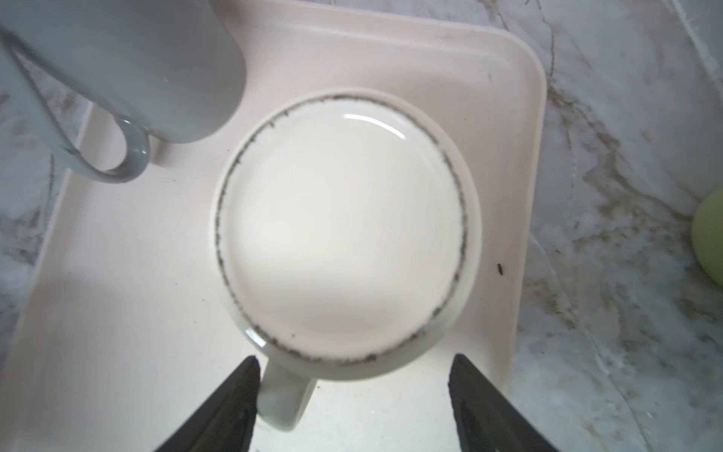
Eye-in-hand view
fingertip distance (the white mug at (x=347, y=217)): 56 millimeters
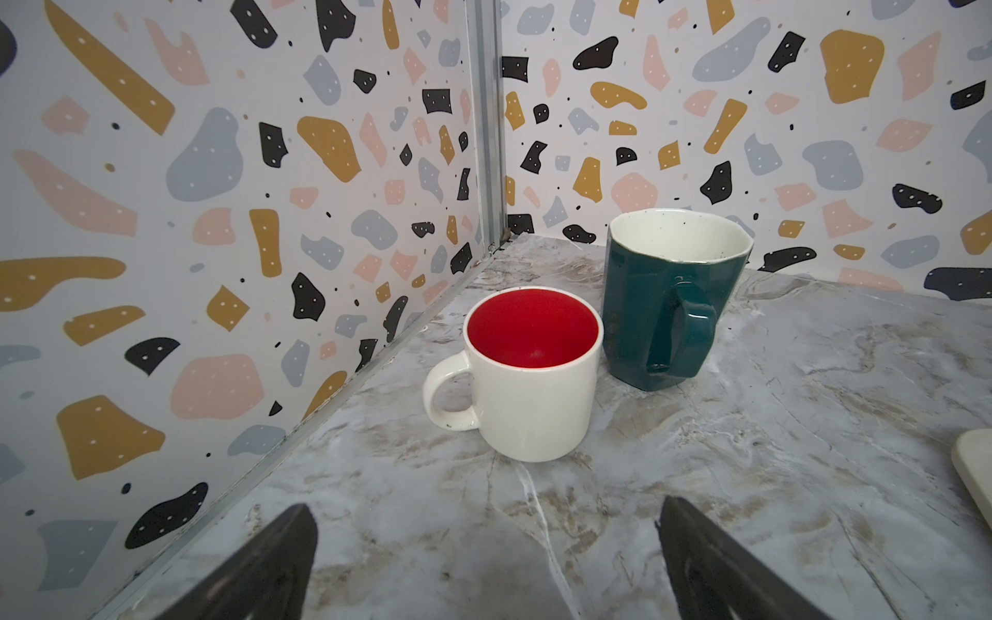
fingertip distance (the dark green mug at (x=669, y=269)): 166 millimeters
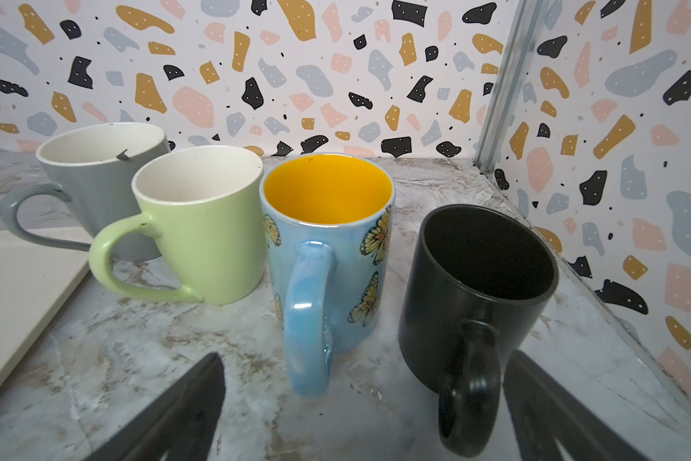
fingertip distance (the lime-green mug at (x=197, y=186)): 200 millimeters
